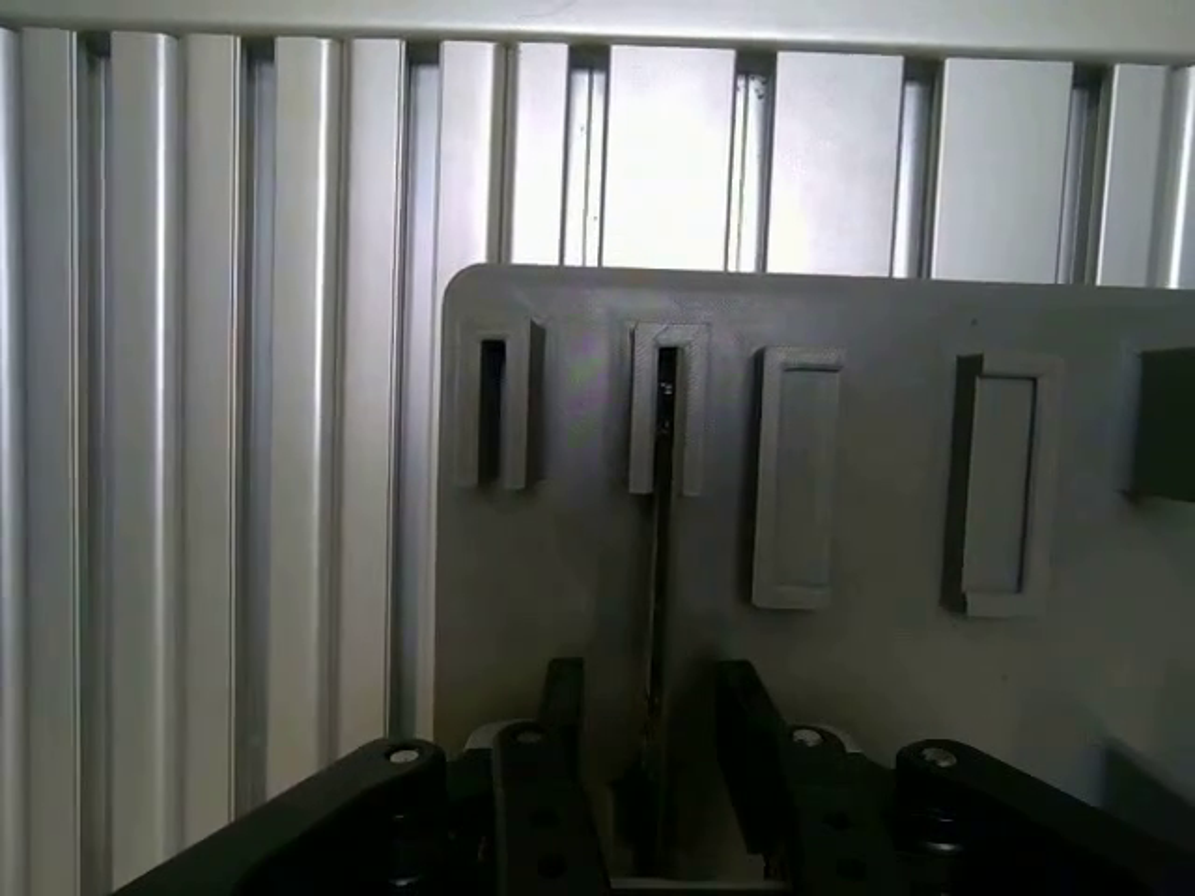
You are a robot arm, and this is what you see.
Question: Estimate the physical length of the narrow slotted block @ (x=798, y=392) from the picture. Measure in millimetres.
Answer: About 57 mm.

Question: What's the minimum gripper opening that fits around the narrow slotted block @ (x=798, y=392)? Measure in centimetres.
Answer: About 1.7 cm.

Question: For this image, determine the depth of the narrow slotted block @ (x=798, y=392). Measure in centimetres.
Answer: About 16.2 cm.

